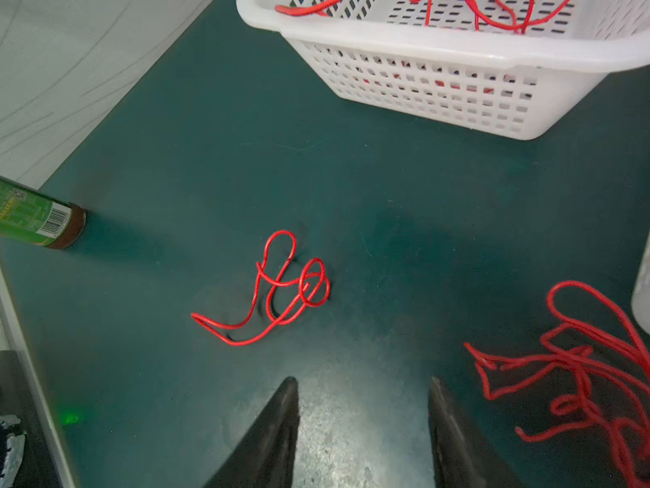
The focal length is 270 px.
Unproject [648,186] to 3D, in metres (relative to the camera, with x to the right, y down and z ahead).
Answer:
(0.214, -0.036, 0.151)

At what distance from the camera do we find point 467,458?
0.059 metres

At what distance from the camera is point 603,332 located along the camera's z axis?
0.139 metres

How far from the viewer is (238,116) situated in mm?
331

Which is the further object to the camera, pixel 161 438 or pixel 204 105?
pixel 204 105

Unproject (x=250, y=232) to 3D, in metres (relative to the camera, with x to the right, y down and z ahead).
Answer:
(-0.067, -0.011, 0.271)

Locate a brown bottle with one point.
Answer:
(22, 212)

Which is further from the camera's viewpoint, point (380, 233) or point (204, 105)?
point (204, 105)

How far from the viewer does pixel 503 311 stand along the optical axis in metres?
0.168

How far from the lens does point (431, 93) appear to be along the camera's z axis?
0.604 ft

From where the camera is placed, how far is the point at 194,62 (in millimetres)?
403

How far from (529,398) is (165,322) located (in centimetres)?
29.5

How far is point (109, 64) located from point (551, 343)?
608 millimetres

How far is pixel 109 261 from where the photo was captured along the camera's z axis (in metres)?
0.333

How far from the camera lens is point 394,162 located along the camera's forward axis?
0.763 feet

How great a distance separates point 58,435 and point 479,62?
42.0 cm

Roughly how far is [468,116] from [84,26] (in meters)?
0.504

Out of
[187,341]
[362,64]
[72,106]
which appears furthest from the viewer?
[72,106]
